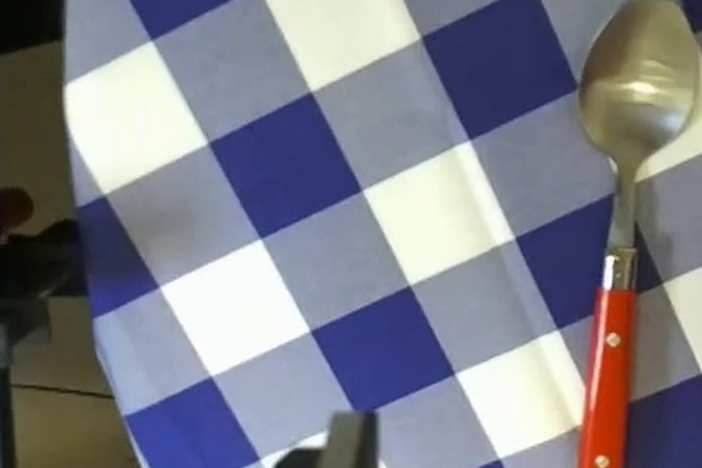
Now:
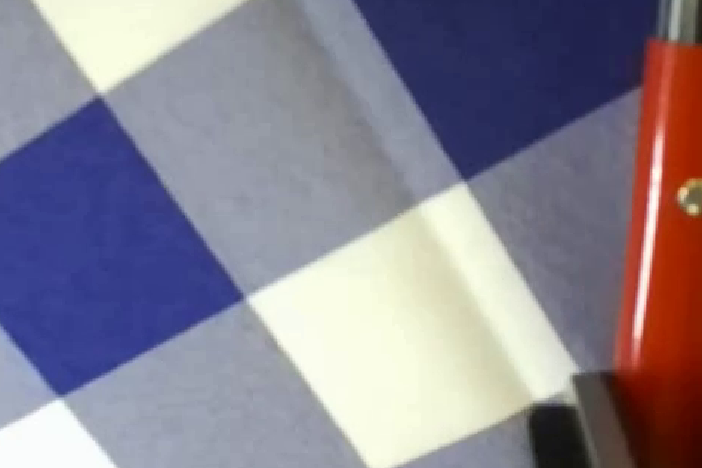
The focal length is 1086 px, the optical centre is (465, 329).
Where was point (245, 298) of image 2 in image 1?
[450, 369]
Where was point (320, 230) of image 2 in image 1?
[489, 341]
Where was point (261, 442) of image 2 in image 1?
[445, 437]
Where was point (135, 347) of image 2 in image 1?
[394, 390]
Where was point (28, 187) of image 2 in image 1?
[363, 316]
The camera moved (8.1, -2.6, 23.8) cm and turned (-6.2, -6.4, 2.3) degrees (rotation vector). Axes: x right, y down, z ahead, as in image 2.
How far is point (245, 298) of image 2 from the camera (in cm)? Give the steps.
Match in image 1: (450, 369)
Lens distortion: small
With the camera's turn undone = (450, 369) rotated by (6.2, 6.4, -2.3) degrees = (571, 249)
Parallax in x = 571 - 245 = 326 px
Pixels from centre = 571 - 465 = 106 px
Depth = (focal length * move right - pixels from centre * move ahead) / parallax = (1086 * 8.1 - 106 * 23.8) / 326 = (8796.6 - 2522.8) / 326 = 6273.8 / 326 = 19.2 cm
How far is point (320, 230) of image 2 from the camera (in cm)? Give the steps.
Match in image 1: (489, 341)
Lens distortion: small
With the camera's turn undone = (489, 341) rotated by (6.2, 6.4, -2.3) degrees = (610, 219)
Parallax in x = 610 - 320 = 290 px
Pixels from centre = 610 - 465 = 145 px
Depth = (focal length * move right - pixels from centre * move ahead) / parallax = (1086 * 8.1 - 145 * 23.8) / 290 = (8796.6 - 3451) / 290 = 5345.6 / 290 = 18.4 cm
